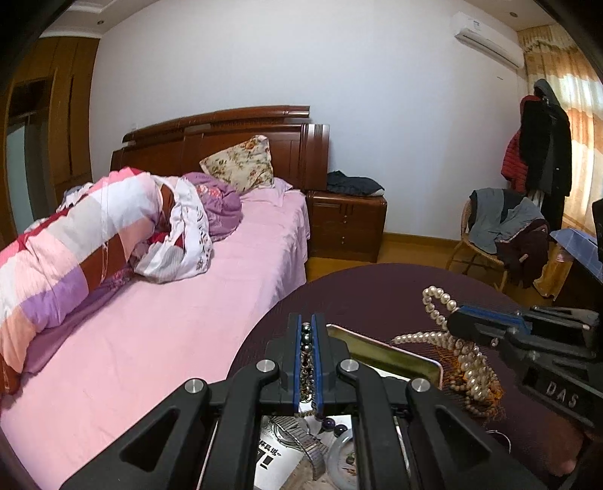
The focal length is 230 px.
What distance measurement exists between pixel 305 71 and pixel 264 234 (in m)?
1.418

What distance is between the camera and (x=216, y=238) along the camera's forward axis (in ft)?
2.879

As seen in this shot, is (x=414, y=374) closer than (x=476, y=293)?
Yes

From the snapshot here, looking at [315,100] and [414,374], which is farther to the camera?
[315,100]

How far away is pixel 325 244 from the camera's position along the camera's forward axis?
162.8 cm

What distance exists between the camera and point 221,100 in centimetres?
147.6

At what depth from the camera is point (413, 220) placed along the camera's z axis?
191.6cm

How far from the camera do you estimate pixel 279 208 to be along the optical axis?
1244 mm

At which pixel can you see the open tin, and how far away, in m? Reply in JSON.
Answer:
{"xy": [396, 357], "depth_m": 0.235}

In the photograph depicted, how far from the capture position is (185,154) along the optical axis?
1.505 metres

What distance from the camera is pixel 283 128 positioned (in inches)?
57.20

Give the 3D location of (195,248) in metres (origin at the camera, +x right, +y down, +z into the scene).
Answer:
(-0.344, -0.038, 0.682)

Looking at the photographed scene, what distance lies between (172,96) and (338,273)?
215.4 cm

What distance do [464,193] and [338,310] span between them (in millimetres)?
2095

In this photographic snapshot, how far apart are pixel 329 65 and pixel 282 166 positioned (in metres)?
0.956

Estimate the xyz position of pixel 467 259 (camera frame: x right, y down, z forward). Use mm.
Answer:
(1278, -9, 1488)

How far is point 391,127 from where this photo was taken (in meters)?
1.538
